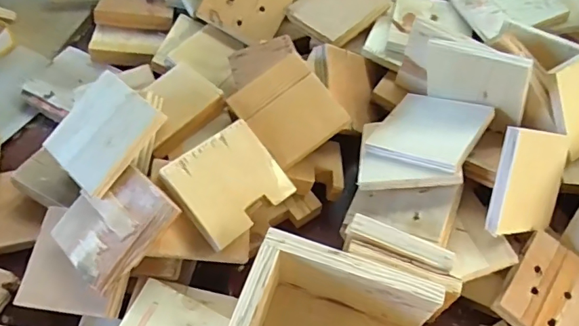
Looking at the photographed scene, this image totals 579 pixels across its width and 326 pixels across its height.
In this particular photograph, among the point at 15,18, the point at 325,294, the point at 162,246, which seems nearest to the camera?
the point at 162,246

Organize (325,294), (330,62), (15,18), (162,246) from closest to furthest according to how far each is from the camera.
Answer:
(162,246) → (325,294) → (330,62) → (15,18)

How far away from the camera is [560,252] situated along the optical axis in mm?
430

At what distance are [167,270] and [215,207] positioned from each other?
0.07m

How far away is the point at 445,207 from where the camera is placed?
0.43 metres

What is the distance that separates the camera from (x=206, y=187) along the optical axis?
1.353ft

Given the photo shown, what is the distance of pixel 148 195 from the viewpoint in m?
0.40

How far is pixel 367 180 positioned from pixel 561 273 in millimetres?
185

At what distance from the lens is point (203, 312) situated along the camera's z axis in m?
0.41

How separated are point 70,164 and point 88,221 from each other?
0.173 feet

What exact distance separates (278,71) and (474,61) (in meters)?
0.18

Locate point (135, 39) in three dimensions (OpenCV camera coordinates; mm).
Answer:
(-187, -150, 589)

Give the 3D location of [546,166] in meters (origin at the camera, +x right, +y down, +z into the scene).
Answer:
(0.227, 0.003, 0.429)

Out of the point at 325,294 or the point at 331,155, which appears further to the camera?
the point at 331,155

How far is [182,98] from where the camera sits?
47.9 cm

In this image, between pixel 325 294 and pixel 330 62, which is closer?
pixel 325 294

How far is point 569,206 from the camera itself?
452 mm

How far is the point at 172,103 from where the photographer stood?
0.47 meters

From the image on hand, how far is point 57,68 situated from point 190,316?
0.35 meters

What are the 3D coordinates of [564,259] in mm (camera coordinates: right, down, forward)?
(242, 84, 427)

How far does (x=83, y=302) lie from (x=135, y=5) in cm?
37.8

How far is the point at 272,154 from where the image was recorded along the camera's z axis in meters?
0.45

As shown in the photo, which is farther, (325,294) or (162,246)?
(325,294)
